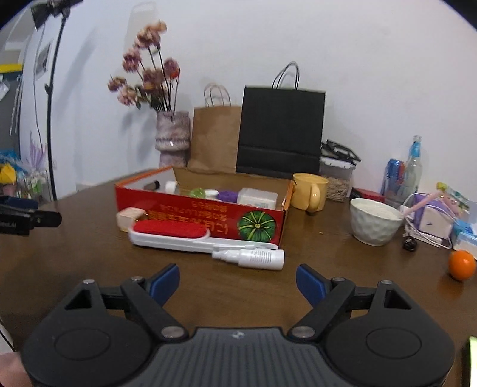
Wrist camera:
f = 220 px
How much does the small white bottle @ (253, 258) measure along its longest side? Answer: 99mm
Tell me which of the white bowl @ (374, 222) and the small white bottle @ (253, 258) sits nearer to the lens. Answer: the small white bottle
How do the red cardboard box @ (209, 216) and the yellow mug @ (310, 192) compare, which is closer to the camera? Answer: the red cardboard box
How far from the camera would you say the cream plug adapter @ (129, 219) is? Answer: 352mm
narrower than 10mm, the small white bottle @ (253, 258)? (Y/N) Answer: N
